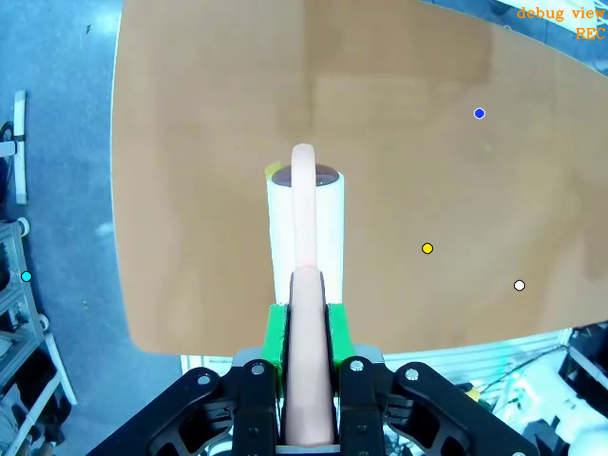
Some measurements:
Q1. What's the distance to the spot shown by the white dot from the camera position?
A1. The distance from the camera to the spot shown by the white dot is 22.8 inches.

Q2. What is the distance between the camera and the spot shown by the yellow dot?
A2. In this image, the depth of the spot shown by the yellow dot is roughly 21.0 inches.

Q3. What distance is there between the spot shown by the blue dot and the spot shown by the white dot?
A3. The estimated distance from the spot shown by the white dot to the spot shown by the blue dot is 13.4 inches.

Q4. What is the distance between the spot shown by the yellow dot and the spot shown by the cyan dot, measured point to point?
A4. The straight-line distance between the spot shown by the yellow dot and the spot shown by the cyan dot is 66.5 inches.

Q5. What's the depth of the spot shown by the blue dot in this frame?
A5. Looking through the camera, the spot shown by the blue dot is about 19.0 inches away.

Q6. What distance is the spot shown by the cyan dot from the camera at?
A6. From the look of it, the spot shown by the cyan dot is 49.3 inches from the camera.

